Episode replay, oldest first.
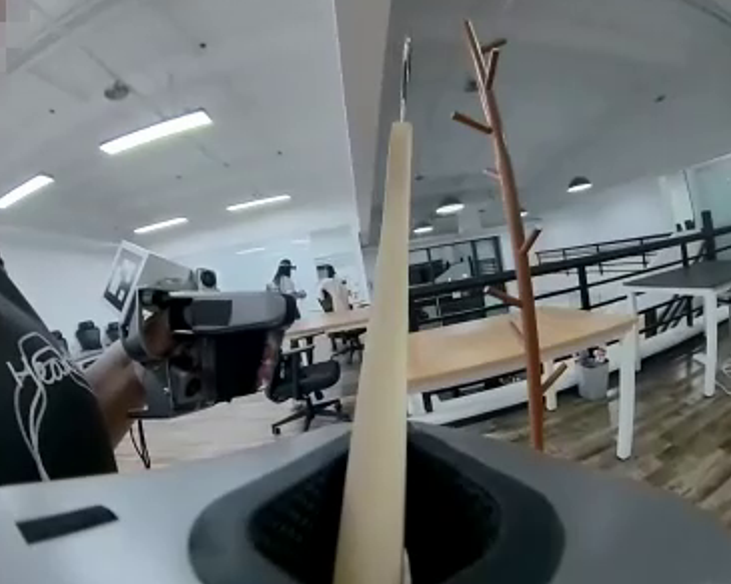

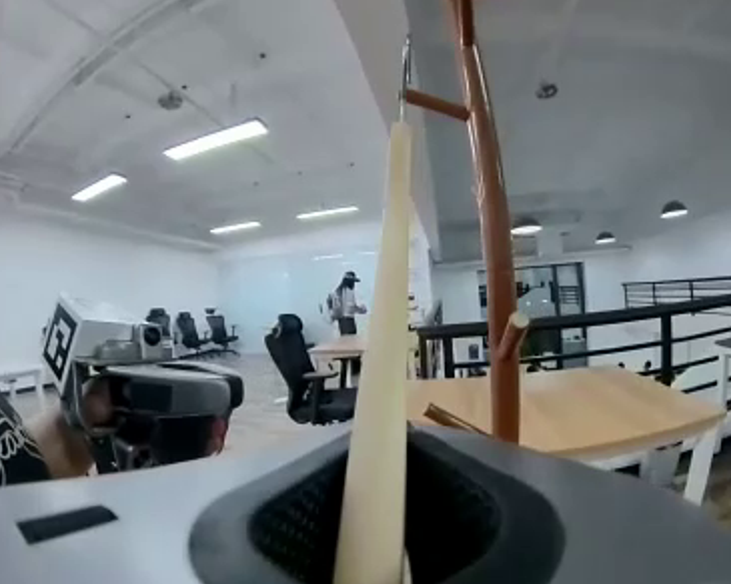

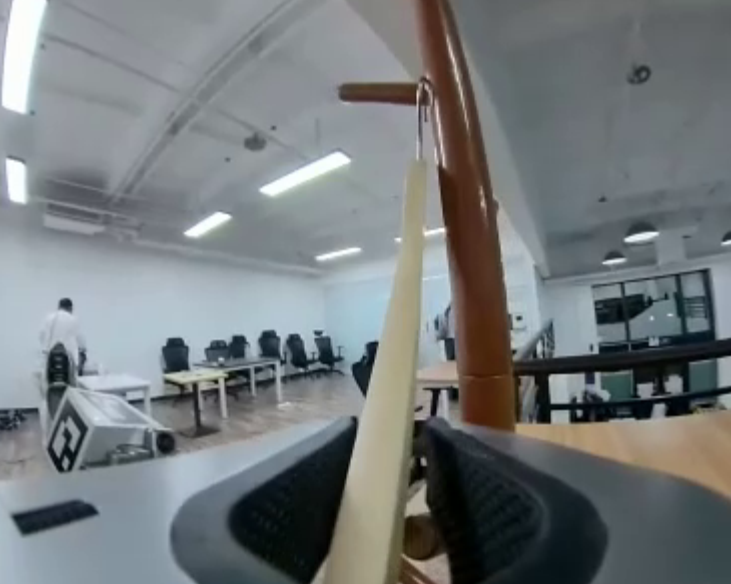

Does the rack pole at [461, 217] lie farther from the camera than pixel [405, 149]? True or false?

False

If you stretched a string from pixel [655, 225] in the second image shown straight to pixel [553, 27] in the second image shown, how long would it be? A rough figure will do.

Best guess: 19 ft.

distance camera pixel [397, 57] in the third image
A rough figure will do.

Looks like 3 ft.

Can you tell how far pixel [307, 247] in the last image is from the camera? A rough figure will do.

Somewhere near 24 ft.

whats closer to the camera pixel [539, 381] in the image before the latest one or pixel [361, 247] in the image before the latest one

Pixel [539, 381] in the image before the latest one.

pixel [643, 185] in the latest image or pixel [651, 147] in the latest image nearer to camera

pixel [651, 147] in the latest image

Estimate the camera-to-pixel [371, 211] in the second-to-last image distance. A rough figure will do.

20 ft.

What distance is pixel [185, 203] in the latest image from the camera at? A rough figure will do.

Depth: 16 ft.

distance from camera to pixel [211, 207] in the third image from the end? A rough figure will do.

Around 20 ft.

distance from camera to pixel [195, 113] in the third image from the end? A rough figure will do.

Depth: 7 ft.

